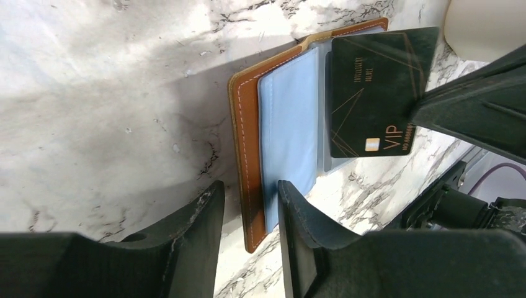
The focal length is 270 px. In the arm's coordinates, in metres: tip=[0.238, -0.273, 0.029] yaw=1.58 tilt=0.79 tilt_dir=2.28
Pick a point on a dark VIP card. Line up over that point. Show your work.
Dark VIP card: at (380, 61)
Spot straight below the gripper: (252, 186)
Error right in the image ≈ 0.074 m
Error up in the image ≈ 0.063 m
Image right, in the arm's axes = (cos(yaw), sin(yaw)) = (cos(1.58), sin(1.58)) = (-0.009, 1.000)
Image up, in the arm's axes = (-sin(yaw), cos(yaw)) = (-1.000, -0.009)
Move = error right × image right + error up × image up = 0.074 × (-0.009, 1.000) + 0.063 × (-1.000, -0.009) = (-0.064, 0.073) m
Target = tip + move = (0.238, -0.273) + (-0.064, 0.073) = (0.174, -0.200) m
Distance to move = √((-0.064)² + 0.073²) = 0.097 m
Lined up before moving (within 0.02 m)? 0.097 ≥ 0.02, so no
